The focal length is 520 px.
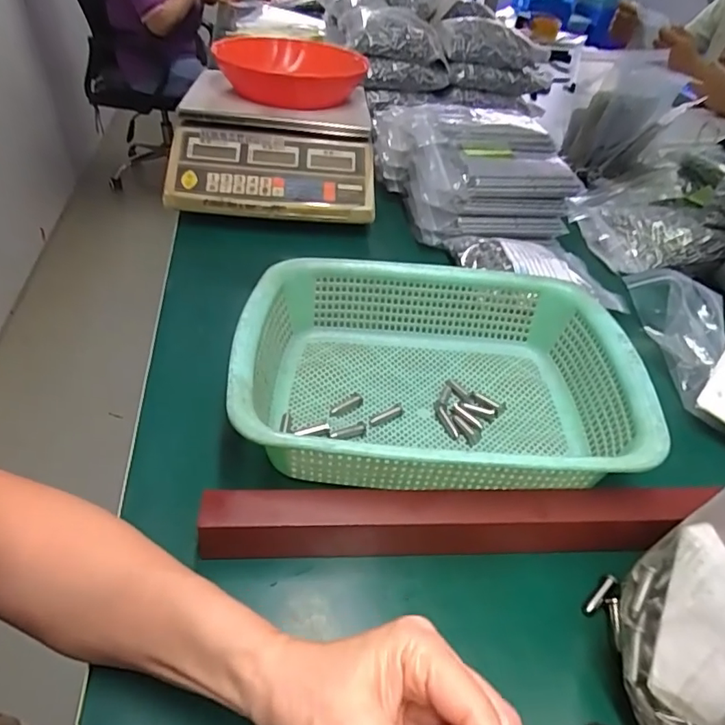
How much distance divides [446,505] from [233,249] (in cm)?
45.5

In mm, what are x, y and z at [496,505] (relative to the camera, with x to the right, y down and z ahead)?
(88, 94, 343)

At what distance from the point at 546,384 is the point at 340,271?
0.212 m

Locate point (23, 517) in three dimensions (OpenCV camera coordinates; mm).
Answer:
(-180, 82, 279)

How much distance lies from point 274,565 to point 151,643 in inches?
3.83

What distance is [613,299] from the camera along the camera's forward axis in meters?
0.596

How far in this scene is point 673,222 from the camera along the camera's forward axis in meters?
0.668

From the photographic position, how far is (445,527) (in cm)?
33.1

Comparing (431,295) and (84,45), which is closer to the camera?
(431,295)

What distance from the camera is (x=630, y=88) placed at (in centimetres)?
79.6

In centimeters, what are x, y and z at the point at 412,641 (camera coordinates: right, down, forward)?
(2.0, 11.3, 21.2)

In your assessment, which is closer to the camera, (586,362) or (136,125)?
(586,362)

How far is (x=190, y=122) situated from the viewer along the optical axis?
2.100 feet

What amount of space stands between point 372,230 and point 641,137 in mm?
448

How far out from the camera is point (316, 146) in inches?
26.22

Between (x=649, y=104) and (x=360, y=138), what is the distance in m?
0.489

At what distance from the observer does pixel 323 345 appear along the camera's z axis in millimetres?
490

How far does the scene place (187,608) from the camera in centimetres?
24.9

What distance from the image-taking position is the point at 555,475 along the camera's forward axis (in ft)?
1.146

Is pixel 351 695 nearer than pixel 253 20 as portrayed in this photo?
Yes

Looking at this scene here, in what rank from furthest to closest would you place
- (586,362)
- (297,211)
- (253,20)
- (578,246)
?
(253,20), (578,246), (297,211), (586,362)

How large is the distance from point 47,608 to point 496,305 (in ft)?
1.325

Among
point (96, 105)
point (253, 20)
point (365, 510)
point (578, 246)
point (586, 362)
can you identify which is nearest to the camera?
point (365, 510)
